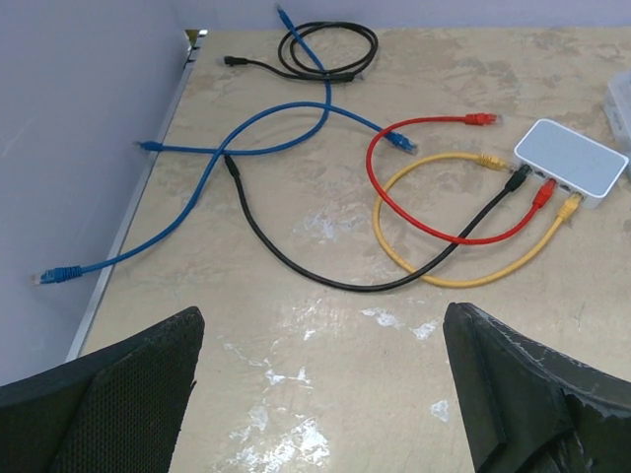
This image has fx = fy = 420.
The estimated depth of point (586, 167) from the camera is 16 in.
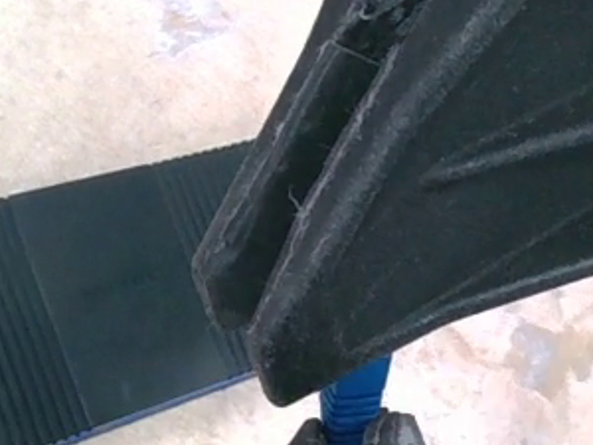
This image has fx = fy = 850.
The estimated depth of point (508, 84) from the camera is 4 in.
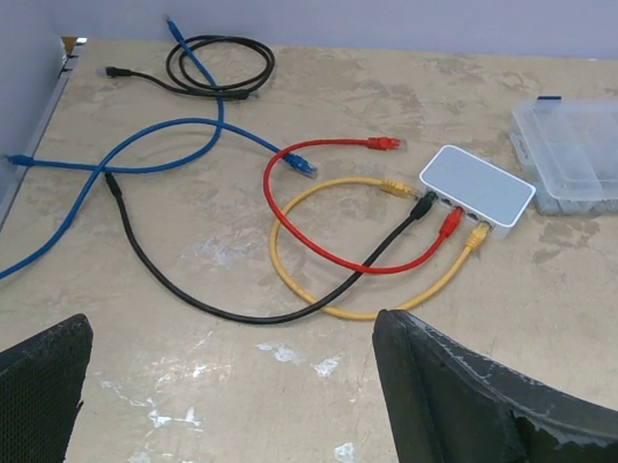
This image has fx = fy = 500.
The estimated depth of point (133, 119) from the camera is 23 in.
